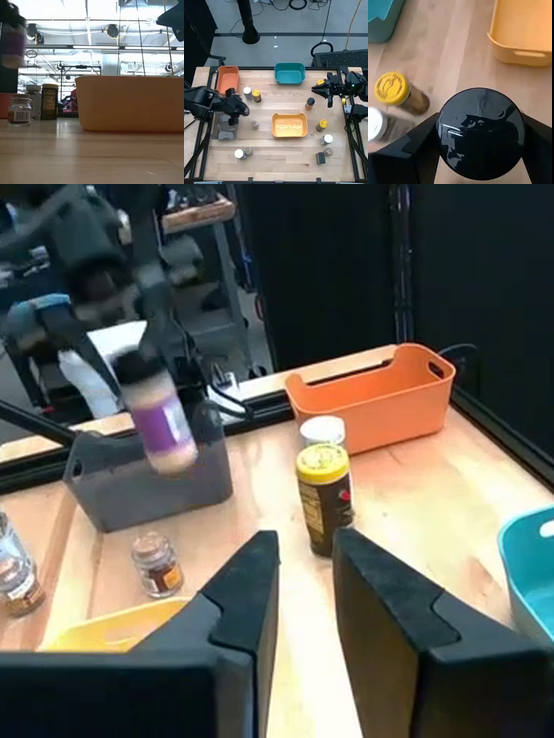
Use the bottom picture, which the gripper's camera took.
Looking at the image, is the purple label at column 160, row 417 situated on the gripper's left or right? The purple label at column 160, row 417? left.
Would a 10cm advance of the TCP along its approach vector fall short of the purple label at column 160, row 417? yes
